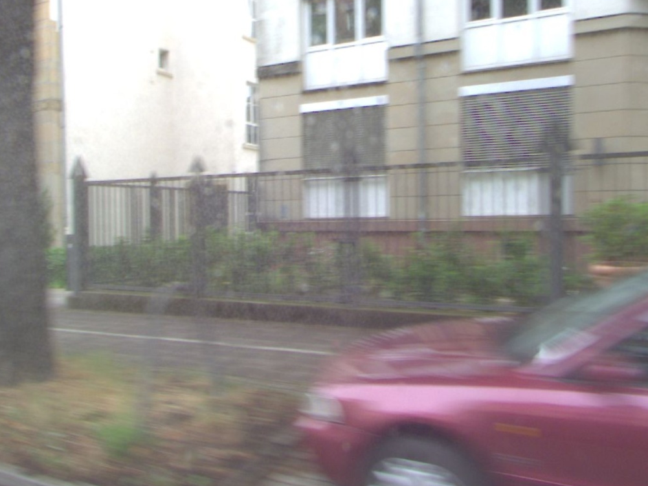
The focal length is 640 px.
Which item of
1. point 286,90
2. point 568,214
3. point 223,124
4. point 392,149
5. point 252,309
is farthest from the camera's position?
point 223,124

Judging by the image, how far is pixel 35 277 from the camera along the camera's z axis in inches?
202

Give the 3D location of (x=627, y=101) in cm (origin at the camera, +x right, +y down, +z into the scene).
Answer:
(562, -253, 1215)

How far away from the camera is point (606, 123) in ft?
40.3

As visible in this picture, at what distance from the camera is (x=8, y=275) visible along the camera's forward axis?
4996 millimetres

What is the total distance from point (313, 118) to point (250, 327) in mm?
7741

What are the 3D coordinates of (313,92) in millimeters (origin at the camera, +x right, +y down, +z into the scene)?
(-265, -3413, 14867)

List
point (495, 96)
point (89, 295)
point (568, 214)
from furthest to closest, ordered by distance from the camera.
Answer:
point (495, 96) → point (89, 295) → point (568, 214)

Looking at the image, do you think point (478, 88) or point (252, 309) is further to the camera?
point (478, 88)

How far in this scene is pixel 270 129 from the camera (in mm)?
15449

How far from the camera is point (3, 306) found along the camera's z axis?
16.4ft

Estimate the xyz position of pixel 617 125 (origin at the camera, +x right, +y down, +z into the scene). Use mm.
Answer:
(5461, -2120, 12239)

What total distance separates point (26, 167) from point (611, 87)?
35.6ft

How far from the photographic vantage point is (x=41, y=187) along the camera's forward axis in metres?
5.23

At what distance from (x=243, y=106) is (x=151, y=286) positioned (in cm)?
1460

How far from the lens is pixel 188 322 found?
8621 millimetres

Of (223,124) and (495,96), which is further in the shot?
(223,124)

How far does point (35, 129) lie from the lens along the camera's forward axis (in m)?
5.19

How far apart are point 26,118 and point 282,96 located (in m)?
10.6

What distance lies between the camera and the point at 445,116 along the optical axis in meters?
13.6

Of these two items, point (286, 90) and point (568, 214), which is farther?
point (286, 90)

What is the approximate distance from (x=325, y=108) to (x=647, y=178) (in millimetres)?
6779

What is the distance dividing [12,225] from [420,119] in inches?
398
